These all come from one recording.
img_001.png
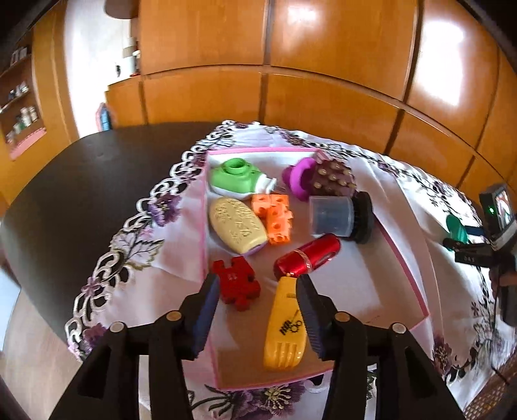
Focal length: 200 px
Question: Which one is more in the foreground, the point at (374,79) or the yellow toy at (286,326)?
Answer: yellow toy at (286,326)

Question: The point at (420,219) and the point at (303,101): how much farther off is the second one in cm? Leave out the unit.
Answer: 15.8

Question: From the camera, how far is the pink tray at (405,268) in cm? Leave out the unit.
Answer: 15.0

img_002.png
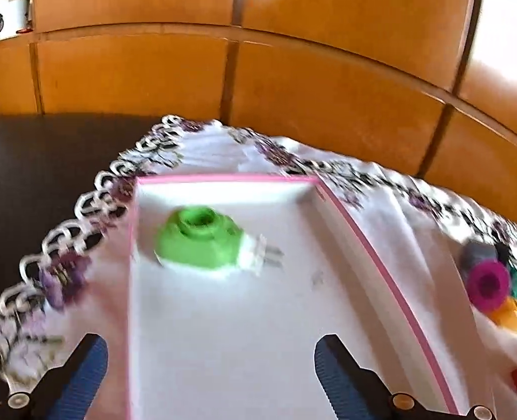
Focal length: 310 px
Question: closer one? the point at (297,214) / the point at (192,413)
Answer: point at (192,413)

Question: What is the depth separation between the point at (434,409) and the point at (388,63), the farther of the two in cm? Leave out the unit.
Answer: 27.6

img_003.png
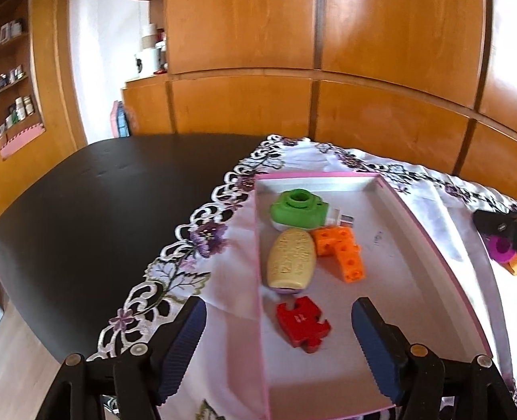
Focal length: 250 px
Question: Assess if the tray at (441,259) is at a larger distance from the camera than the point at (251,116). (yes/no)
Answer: no

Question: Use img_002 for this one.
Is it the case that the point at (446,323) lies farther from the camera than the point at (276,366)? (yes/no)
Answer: yes

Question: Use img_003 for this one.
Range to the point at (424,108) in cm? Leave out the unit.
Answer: 41.3

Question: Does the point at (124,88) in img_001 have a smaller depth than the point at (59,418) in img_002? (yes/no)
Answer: no

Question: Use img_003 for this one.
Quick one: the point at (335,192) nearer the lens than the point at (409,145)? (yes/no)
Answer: yes

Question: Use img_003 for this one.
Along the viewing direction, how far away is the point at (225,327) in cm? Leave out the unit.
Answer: 18.5

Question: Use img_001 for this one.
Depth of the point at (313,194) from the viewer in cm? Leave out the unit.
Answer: 22.9

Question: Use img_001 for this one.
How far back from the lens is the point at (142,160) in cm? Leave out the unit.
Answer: 32.7

